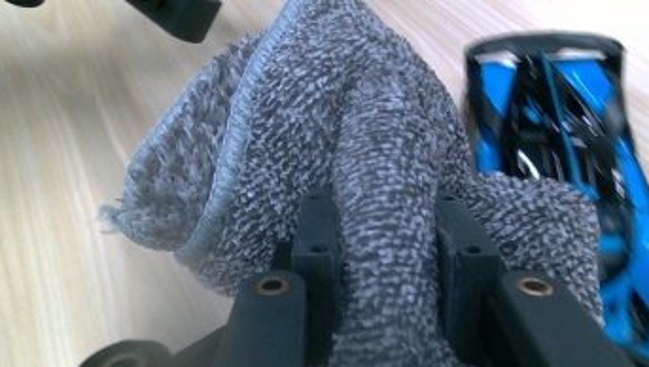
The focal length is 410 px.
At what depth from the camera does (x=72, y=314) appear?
0.185 meters

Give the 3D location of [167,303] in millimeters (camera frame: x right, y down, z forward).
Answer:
(-68, 52, 180)

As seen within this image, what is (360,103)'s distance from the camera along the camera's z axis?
87 mm

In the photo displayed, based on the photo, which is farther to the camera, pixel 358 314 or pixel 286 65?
pixel 286 65

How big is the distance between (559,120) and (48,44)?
1.106ft

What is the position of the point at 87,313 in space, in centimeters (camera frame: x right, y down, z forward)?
(-10.5, 5.8, 18.4)

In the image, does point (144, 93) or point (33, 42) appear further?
point (33, 42)

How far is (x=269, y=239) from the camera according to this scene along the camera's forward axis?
0.287 ft

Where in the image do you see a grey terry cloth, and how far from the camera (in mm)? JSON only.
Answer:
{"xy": [358, 159], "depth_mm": 80}

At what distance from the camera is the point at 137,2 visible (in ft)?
0.545

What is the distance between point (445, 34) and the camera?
247 millimetres

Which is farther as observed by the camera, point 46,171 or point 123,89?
point 123,89

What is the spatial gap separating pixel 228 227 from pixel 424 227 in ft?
0.134

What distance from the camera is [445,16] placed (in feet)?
0.840

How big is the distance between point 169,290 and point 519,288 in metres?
0.159

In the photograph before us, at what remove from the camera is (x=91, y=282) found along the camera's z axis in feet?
0.631

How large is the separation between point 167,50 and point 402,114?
0.243 m

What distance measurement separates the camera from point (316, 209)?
0.261 feet
